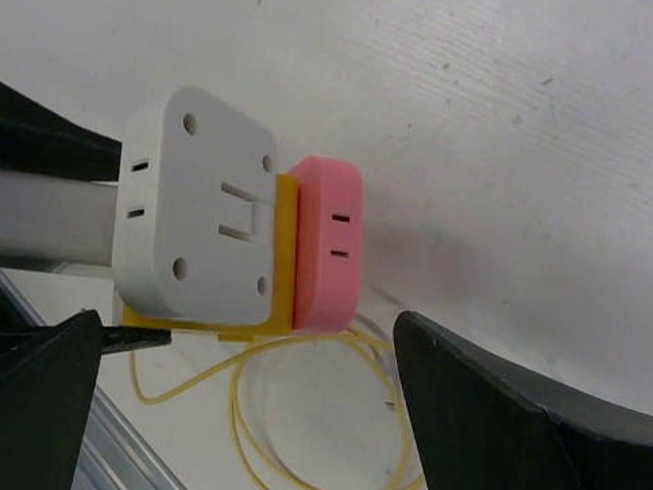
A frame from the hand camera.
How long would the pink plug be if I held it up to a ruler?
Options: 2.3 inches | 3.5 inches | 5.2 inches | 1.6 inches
2.3 inches
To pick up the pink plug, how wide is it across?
0.8 inches
